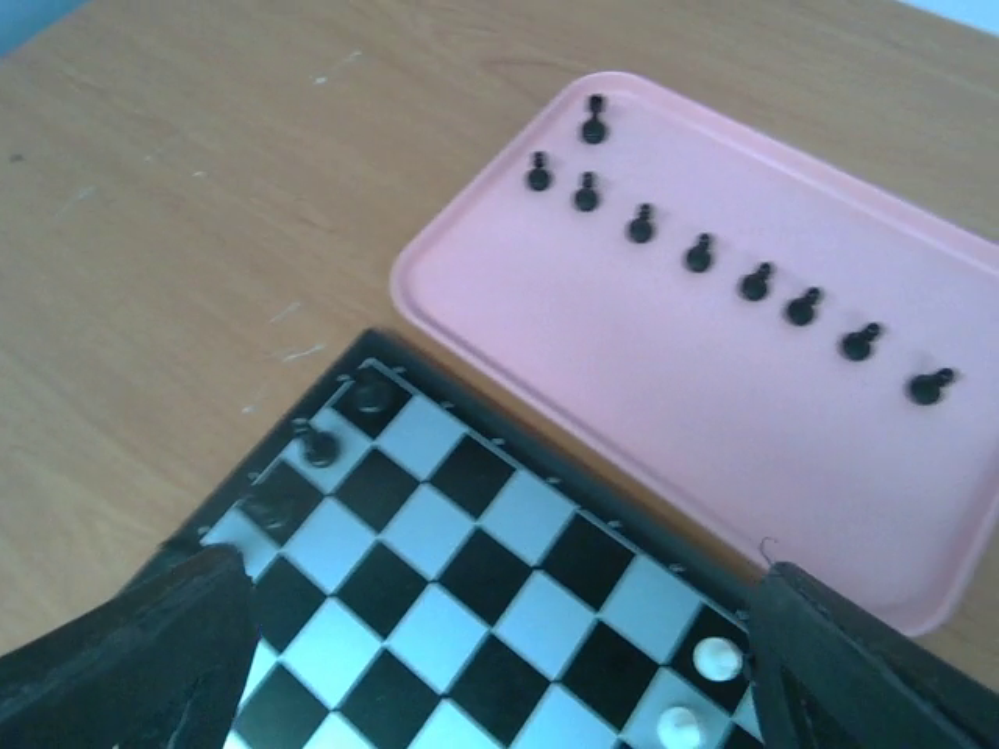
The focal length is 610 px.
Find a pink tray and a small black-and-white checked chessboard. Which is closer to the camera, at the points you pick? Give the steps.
Pink tray: pixel (734, 409), depth ~ 30.3 cm
Small black-and-white checked chessboard: pixel (462, 596), depth ~ 26.1 cm
Comparison: 26.1 < 30.3
Answer: small black-and-white checked chessboard
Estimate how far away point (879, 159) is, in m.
0.366
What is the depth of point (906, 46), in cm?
40.5
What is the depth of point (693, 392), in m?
0.308
